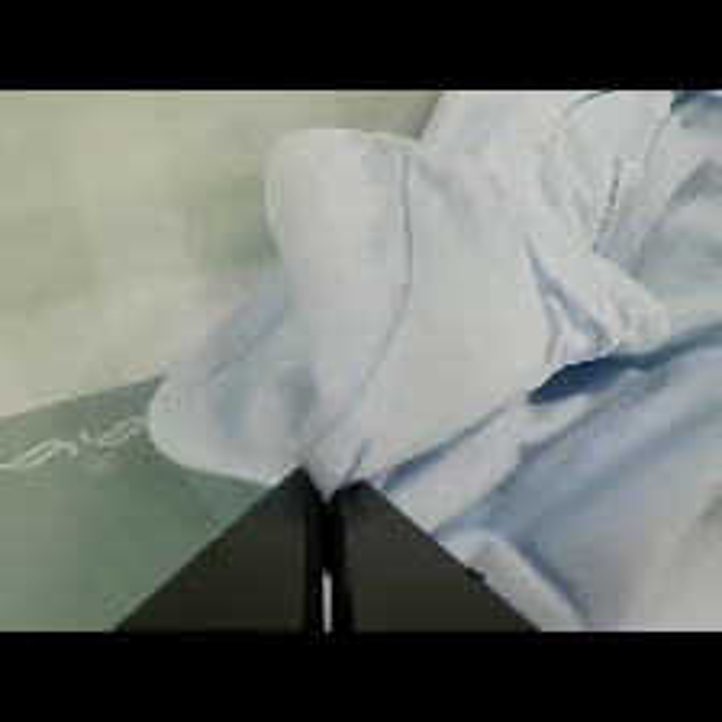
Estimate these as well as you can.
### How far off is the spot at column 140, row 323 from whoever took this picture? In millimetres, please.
326 mm

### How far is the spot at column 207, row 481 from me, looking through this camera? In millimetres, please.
333 mm

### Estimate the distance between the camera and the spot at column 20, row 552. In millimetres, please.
315 mm

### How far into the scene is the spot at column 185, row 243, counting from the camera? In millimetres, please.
330 mm

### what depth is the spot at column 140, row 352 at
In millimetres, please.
326 mm

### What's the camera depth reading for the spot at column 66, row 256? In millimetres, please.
317 mm

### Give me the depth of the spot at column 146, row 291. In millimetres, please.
326 mm

